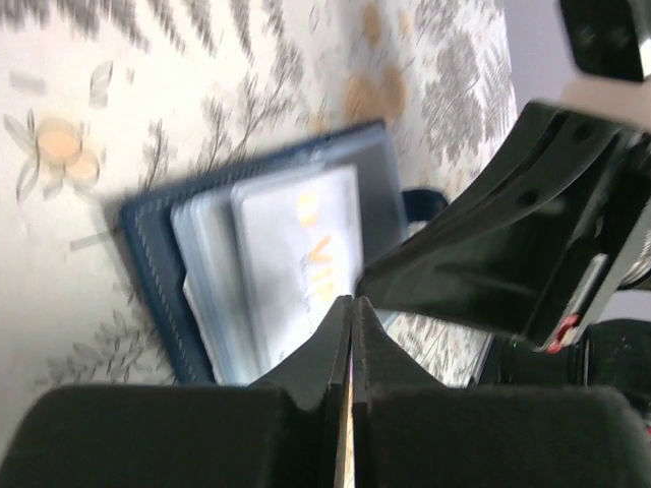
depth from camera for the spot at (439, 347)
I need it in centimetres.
30.6cm or so.
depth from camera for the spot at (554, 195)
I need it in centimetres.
16.0cm or so.
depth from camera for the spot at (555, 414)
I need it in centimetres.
3.1cm or so.
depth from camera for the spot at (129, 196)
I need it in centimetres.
12.6cm or so.
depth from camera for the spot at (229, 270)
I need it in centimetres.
14.0cm or so.
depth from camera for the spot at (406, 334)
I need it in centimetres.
26.4cm or so.
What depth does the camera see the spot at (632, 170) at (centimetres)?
Roughly 16.3cm from the viewpoint.
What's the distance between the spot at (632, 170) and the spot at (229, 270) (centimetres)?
15.8cm or so.
